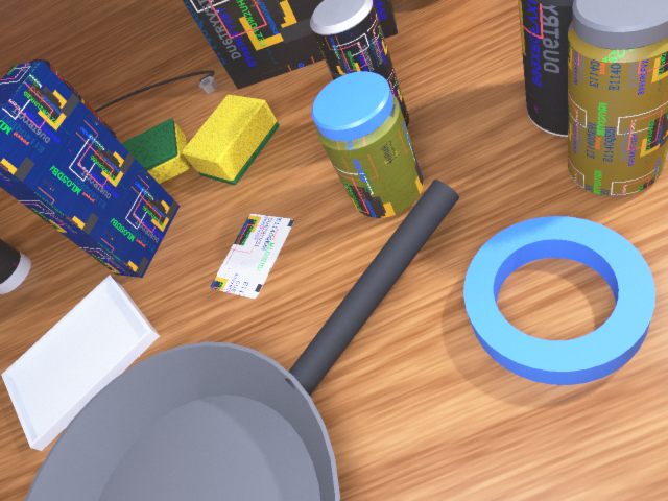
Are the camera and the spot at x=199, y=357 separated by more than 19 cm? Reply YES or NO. YES
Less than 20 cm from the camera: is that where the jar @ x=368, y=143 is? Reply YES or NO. NO
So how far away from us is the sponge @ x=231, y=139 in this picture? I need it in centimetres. 53.2 cm
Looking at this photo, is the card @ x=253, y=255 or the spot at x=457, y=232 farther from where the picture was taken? The card @ x=253, y=255
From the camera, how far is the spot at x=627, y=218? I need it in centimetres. 37.8 cm
